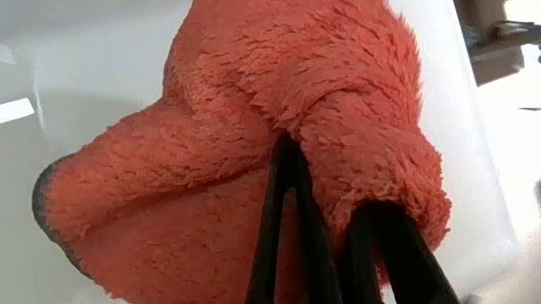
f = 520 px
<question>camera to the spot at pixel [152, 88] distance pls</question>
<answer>12.2 inches</answer>
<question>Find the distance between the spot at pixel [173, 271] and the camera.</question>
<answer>4.9 inches</answer>
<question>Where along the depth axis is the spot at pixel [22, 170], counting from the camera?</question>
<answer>11.2 inches</answer>
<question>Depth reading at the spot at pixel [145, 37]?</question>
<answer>12.2 inches</answer>
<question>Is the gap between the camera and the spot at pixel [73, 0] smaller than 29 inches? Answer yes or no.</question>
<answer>yes</answer>
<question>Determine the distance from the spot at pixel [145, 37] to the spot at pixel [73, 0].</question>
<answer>1.7 inches</answer>
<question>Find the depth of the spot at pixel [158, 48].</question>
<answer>12.3 inches</answer>
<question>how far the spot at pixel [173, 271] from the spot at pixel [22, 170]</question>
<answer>7.7 inches</answer>
